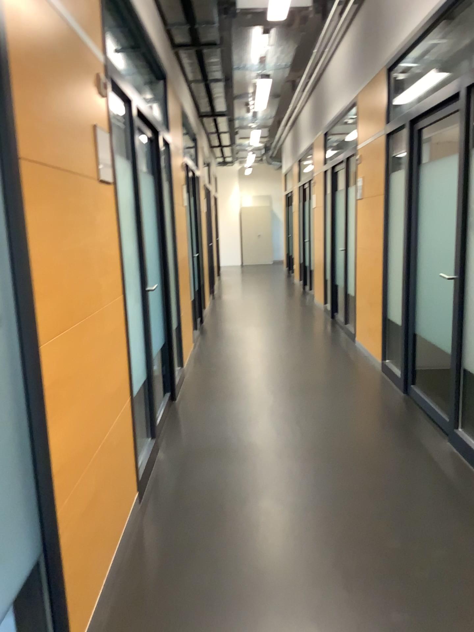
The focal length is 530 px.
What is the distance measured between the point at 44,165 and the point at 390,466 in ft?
7.83

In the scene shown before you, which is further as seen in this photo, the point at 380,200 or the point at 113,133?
the point at 380,200

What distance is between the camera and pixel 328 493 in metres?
2.68

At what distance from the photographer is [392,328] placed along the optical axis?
4.63 meters

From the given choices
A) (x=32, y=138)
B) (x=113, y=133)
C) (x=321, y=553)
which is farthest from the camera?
(x=113, y=133)

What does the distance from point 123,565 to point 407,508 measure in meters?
1.33

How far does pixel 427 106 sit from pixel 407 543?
104 inches

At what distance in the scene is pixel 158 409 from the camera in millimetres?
3799

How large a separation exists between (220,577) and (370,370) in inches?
120

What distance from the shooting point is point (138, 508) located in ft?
8.56

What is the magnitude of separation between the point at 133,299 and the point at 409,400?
7.55 ft

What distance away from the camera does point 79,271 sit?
1.81 metres

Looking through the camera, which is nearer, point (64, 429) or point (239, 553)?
point (64, 429)

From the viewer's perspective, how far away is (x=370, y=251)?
4.85 m

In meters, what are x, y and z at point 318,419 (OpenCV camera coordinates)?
(0.56, 0.74, 3.67)

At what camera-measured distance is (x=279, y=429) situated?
3.53m

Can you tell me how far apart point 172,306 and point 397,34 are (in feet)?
8.86

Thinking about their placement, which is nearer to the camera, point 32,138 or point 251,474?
point 32,138

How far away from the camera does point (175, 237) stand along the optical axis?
15.4 ft

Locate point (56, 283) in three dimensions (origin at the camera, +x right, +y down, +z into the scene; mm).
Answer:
(-548, -91, 1587)

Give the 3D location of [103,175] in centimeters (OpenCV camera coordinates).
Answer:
(-56, -58, 219)

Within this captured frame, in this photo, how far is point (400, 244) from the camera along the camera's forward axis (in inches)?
175

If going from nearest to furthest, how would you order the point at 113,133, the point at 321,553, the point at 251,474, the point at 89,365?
the point at 89,365, the point at 321,553, the point at 113,133, the point at 251,474
